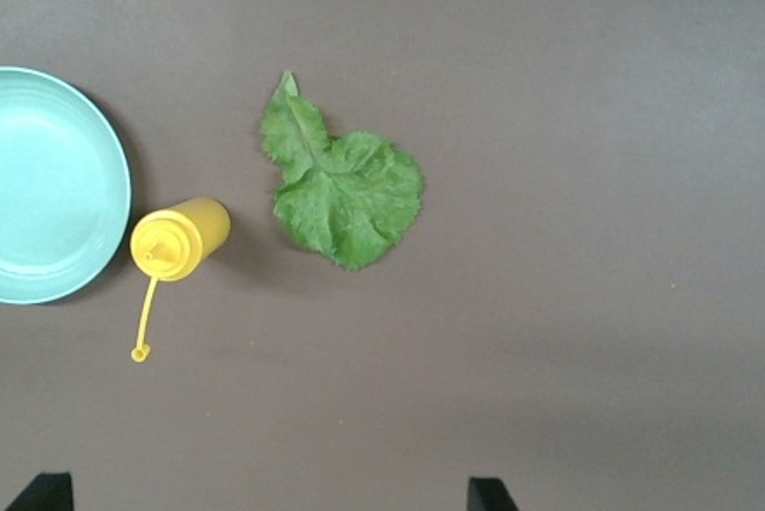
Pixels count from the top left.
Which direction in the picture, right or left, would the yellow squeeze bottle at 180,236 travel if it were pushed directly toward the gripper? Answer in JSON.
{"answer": "right"}
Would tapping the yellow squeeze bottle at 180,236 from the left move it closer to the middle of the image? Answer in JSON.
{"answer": "yes"}
